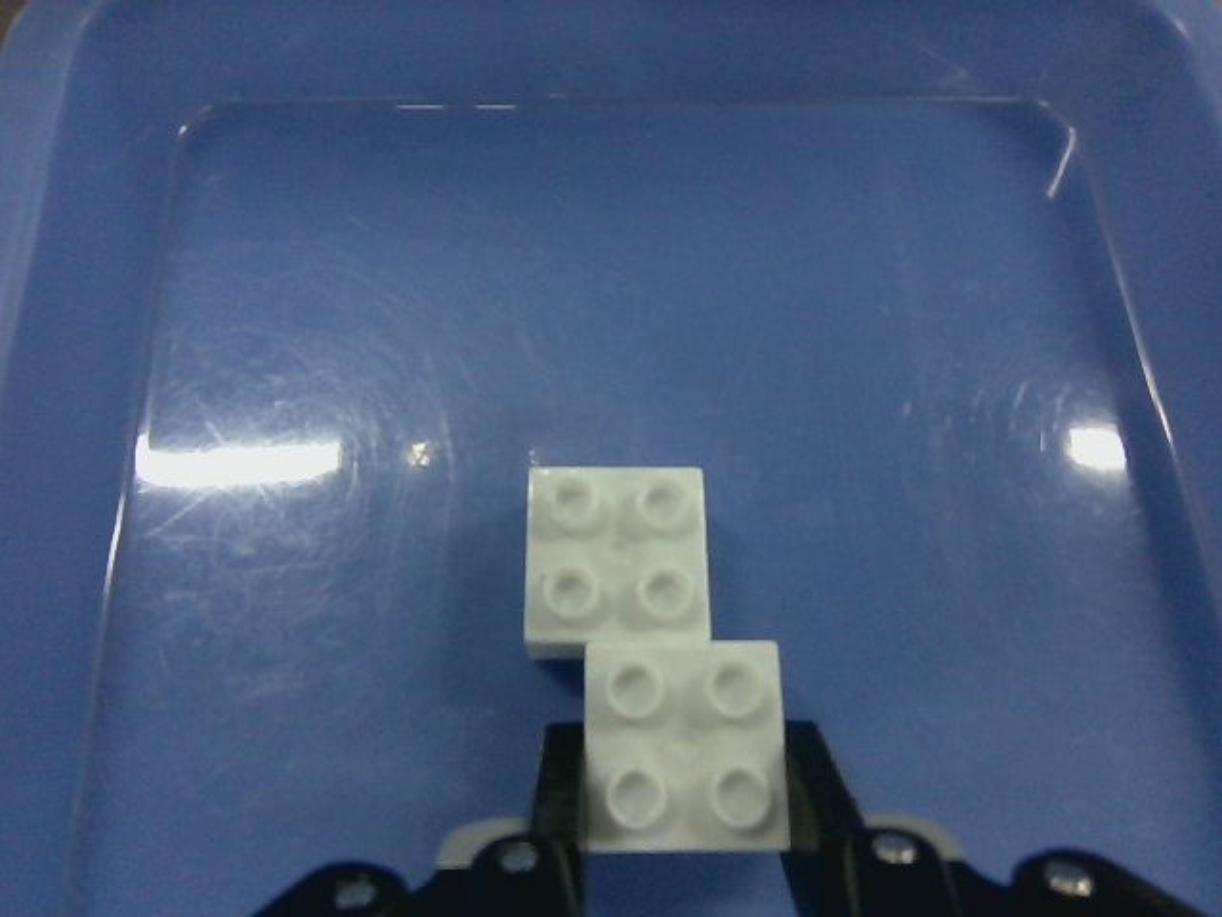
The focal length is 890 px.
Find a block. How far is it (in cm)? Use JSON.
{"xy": [684, 721], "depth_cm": 14.2}
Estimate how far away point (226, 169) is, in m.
0.21
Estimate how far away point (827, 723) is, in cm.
16.6
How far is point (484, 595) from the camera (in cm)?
17.2
